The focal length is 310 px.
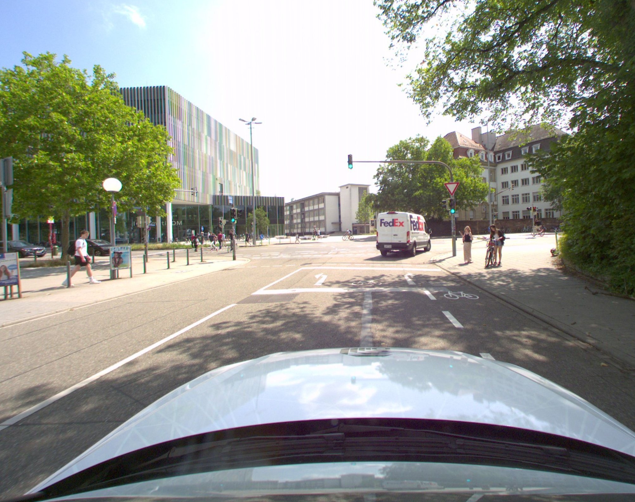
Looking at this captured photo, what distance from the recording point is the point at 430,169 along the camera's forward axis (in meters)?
44.5

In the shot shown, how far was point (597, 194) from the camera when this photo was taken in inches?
265

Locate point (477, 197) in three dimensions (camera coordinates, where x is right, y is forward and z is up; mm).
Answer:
(23206, 41211, 7597)

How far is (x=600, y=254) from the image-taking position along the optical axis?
23.2 ft

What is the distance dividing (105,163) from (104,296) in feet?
37.4

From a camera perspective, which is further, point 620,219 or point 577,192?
point 577,192

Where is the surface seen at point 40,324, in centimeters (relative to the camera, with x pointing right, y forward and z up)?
(-534, 702, -139)

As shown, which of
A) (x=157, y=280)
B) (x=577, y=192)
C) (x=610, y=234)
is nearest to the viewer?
(x=610, y=234)

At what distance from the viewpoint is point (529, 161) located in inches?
320

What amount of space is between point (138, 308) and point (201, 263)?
11191 millimetres

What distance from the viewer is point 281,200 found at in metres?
78.8

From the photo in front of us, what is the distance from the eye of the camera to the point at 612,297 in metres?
5.38

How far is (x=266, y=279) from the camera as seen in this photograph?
1092 cm

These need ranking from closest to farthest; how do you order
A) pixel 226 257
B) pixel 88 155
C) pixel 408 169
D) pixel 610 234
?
pixel 610 234 → pixel 88 155 → pixel 226 257 → pixel 408 169

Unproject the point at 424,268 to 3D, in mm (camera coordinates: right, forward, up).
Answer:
(4330, 11860, -699)

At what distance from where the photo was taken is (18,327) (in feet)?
22.5

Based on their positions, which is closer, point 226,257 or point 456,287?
point 456,287

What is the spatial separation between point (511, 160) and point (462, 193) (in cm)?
2948

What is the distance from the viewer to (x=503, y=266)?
10.5 meters

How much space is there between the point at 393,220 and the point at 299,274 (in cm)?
749

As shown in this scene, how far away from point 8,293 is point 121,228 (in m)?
62.3

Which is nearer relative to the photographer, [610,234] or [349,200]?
[610,234]

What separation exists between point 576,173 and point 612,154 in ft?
2.68
